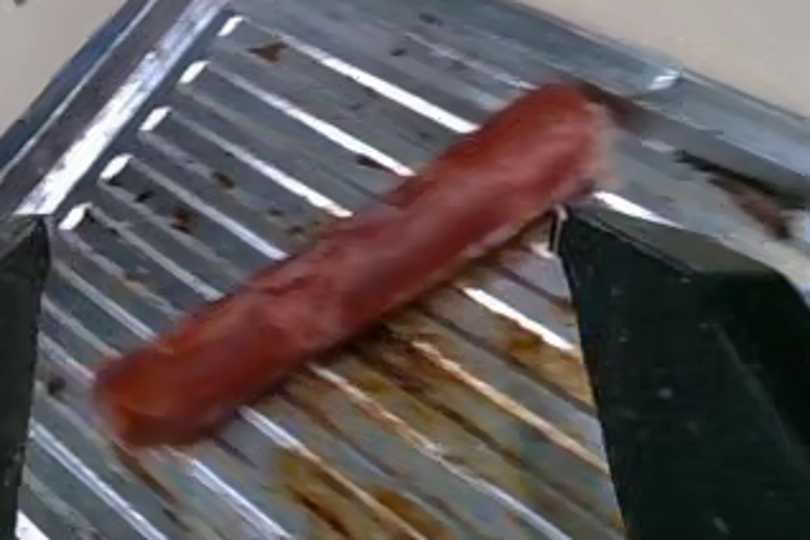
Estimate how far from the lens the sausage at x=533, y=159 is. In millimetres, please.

roughly 154 millimetres

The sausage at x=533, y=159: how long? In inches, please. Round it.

roughly 4 inches

